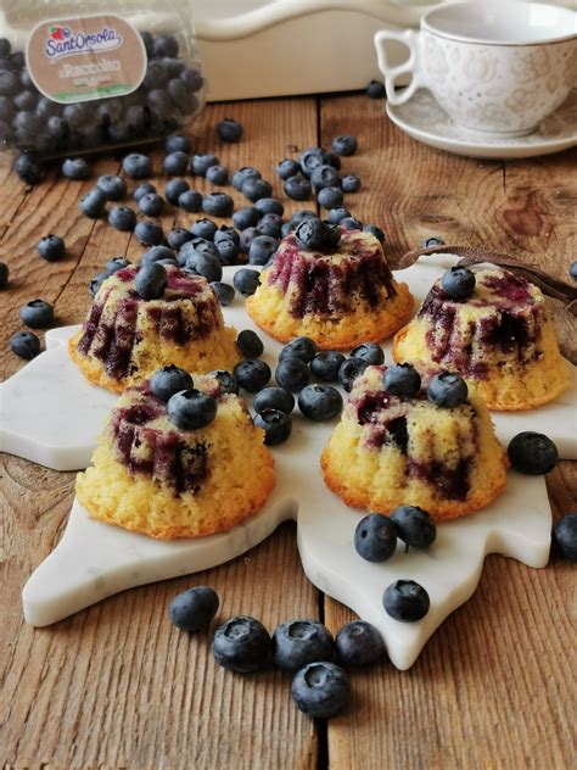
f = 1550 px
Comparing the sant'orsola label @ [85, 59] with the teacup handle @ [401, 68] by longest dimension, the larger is the sant'orsola label.
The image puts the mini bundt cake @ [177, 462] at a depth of 50 centimeters.
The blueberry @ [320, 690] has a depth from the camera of 46 centimeters.
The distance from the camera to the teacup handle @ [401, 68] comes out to 82 centimeters.
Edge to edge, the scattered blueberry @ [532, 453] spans 2 centimeters.
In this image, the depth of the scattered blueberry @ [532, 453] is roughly 53 centimeters.
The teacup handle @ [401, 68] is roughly 2 centimeters across.
